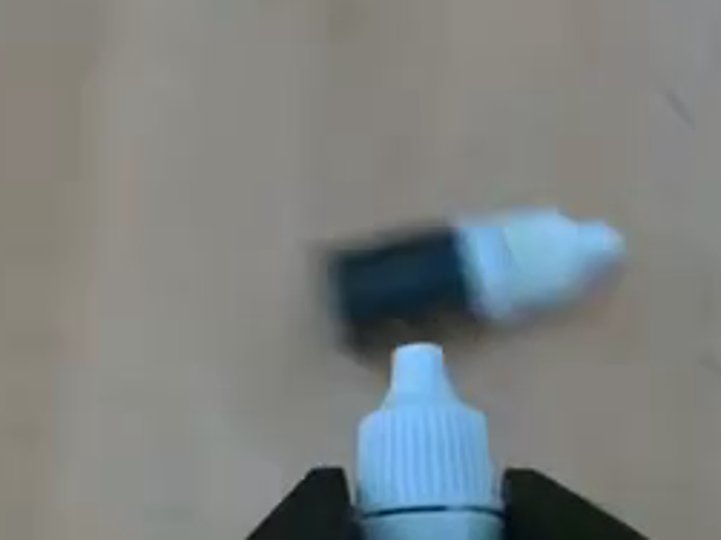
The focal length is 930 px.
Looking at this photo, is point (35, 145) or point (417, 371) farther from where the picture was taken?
Probably point (35, 145).
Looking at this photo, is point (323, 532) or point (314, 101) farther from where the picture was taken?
Probably point (314, 101).
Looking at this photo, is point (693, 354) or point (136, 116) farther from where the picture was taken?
Probably point (136, 116).
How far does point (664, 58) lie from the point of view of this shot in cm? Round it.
It's 18 cm away.
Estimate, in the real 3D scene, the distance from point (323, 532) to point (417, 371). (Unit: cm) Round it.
I'd say 2 cm.
